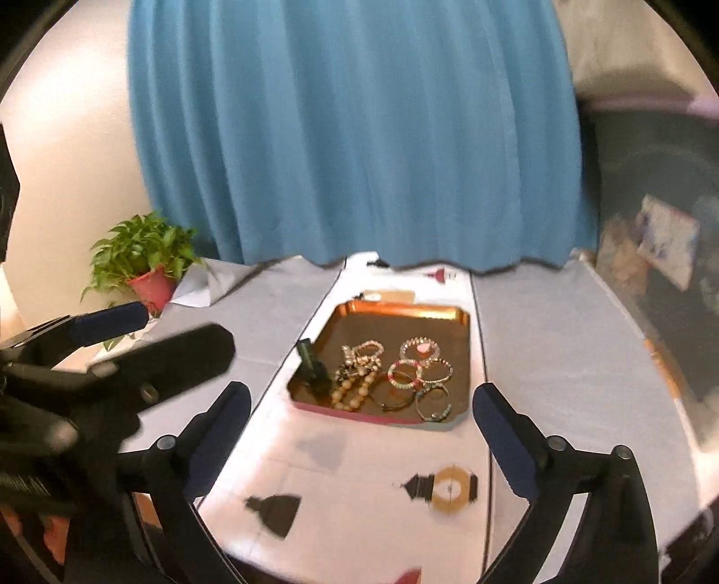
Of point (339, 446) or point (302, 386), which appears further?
point (302, 386)

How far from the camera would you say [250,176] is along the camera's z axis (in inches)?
25.33

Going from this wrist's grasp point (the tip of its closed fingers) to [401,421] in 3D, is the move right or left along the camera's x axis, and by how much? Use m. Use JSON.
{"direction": "right", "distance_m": 0.049}

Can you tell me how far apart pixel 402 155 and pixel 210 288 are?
22.99 inches

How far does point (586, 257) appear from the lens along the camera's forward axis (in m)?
0.562

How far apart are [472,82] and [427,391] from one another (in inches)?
21.57

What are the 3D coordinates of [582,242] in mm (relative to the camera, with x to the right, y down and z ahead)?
(576, -158, 532)

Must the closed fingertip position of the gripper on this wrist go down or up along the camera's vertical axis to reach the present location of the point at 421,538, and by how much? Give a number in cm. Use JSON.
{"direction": "down", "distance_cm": 19.0}

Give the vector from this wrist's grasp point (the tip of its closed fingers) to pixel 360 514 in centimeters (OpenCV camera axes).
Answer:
(-0.1, 18.0, 9.5)

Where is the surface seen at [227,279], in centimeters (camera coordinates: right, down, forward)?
(-36.9, -6.7, 70.7)

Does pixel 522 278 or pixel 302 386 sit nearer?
pixel 302 386

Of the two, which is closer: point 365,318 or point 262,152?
point 365,318

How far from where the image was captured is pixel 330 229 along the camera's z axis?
682 mm

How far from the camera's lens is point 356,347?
0.455m

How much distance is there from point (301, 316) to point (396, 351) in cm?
22.6

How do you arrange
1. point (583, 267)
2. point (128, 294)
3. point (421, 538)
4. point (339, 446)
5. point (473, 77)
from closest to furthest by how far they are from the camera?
point (421, 538)
point (339, 446)
point (473, 77)
point (583, 267)
point (128, 294)

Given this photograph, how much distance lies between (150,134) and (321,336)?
90.5 centimetres

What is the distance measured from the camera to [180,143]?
611mm

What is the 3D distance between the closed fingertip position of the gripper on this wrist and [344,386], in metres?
0.261

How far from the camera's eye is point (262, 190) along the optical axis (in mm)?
679

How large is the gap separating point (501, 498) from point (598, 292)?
19.84 inches

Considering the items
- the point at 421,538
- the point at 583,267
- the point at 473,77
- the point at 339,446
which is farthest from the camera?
the point at 583,267

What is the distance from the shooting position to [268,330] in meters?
0.539

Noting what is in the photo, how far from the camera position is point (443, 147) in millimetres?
480

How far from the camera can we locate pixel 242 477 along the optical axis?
0.884ft

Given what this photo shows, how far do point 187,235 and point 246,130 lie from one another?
0.340m

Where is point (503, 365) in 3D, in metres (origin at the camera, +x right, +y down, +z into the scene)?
(0.213, 0.091, 0.367)
